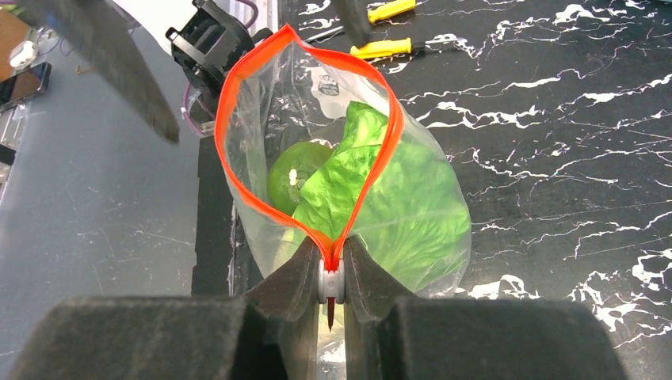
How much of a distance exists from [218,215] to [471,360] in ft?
1.47

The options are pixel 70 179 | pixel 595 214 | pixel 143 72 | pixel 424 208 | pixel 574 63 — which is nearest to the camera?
pixel 143 72

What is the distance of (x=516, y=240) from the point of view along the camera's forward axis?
34.5cm

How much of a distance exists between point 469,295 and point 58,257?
55.6cm

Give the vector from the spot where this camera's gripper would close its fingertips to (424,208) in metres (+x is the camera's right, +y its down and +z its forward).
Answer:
(0.048, -0.011, 0.030)

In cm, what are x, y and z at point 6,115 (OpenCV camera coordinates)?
(-63.5, -15.1, 65.5)

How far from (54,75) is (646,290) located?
3.137ft

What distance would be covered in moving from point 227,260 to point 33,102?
561 mm

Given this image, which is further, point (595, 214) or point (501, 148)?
point (501, 148)

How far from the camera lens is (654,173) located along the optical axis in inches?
13.14

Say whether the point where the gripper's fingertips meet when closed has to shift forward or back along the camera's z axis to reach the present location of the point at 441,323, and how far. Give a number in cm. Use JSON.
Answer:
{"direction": "back", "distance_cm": 11.7}

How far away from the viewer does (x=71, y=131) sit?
23.10 inches

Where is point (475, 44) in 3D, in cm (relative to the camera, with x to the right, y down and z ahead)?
(17.9, -19.3, 44.1)

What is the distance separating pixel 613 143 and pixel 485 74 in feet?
0.51

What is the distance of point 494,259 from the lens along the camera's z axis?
13.50 inches

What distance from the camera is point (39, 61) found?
69.3 cm

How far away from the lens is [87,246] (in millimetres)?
484

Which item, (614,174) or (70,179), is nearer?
(614,174)

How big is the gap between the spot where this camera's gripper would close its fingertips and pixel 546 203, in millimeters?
296

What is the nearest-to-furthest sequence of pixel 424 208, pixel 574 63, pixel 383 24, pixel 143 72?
1. pixel 143 72
2. pixel 424 208
3. pixel 574 63
4. pixel 383 24

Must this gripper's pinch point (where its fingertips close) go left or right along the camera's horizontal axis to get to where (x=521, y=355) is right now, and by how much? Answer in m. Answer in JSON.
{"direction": "right", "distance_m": 0.019}

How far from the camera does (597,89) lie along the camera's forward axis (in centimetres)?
37.9

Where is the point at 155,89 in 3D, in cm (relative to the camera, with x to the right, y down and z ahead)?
(-7.0, -4.0, 13.2)

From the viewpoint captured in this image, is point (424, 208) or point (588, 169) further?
point (588, 169)

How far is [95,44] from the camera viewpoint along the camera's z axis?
0.11 m

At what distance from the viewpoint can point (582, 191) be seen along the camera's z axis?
1.131 ft

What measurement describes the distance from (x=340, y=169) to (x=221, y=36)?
0.937ft
